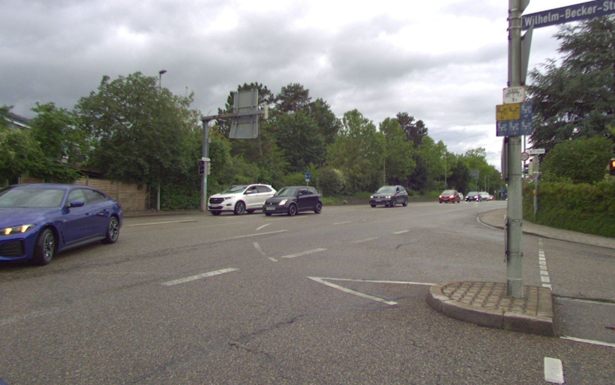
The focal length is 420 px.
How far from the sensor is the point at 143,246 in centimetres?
1010

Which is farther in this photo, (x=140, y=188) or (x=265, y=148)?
(x=265, y=148)

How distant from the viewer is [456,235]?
1319 centimetres

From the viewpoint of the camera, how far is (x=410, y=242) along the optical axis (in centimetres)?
1119

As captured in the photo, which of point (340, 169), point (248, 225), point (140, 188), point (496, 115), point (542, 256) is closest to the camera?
point (496, 115)

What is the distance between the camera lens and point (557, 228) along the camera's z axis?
15.5 m

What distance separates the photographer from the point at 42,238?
8.28m

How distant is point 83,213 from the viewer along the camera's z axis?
9.65 metres

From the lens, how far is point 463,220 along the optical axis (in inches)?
739

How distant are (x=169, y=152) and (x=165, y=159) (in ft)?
1.76

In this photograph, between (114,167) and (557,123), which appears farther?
(557,123)

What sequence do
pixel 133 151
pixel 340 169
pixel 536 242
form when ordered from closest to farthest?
pixel 536 242
pixel 133 151
pixel 340 169

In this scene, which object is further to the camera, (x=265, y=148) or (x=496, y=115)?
(x=265, y=148)

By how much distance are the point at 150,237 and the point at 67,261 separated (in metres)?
3.32

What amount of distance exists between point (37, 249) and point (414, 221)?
13475mm

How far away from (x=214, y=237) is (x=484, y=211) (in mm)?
17447

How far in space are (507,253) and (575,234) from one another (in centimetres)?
622

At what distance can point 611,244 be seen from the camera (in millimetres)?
12497

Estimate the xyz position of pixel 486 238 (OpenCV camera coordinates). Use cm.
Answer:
(530, 134, 1224)

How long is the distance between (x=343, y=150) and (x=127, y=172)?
2755cm

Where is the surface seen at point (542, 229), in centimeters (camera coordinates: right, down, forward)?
(859, 134, 1498)

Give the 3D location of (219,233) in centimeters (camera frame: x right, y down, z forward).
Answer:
(-258, 118, 1268)

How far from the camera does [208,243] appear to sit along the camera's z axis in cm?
1073
